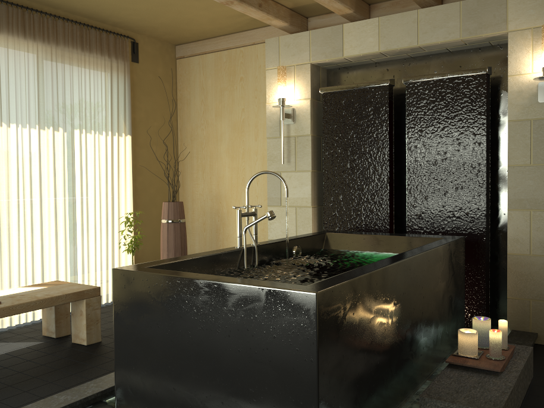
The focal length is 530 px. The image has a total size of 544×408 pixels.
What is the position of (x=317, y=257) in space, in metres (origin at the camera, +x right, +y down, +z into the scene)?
(0.30, 0.35, 3.51)

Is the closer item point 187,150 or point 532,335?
point 532,335

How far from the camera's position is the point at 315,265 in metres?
3.17

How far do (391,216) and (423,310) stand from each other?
1454 millimetres

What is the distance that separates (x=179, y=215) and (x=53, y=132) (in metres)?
1.27

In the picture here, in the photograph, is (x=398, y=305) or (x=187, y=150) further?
(x=187, y=150)

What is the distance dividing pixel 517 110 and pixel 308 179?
5.60ft

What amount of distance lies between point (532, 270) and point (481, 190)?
25.6 inches

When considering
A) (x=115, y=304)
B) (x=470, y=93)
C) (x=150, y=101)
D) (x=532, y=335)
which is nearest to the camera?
(x=115, y=304)

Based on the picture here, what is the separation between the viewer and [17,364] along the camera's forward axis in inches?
131

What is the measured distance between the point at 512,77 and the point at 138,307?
2.93 metres

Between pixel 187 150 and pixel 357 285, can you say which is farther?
pixel 187 150

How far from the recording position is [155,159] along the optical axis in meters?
5.54

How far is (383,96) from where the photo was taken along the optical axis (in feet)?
13.7

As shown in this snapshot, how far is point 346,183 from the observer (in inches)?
173

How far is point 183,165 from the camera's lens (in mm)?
5786

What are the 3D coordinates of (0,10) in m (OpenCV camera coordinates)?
(-2.12, -1.51, 4.09)

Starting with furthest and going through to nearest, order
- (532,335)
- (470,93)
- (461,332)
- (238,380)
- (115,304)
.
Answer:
(470,93) → (532,335) → (461,332) → (115,304) → (238,380)

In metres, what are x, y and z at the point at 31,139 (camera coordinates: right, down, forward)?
(-1.98, -0.53, 4.31)

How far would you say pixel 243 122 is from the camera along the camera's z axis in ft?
17.5

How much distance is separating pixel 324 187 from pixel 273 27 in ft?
5.62

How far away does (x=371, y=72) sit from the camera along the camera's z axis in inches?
178

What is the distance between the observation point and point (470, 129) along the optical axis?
3836 millimetres
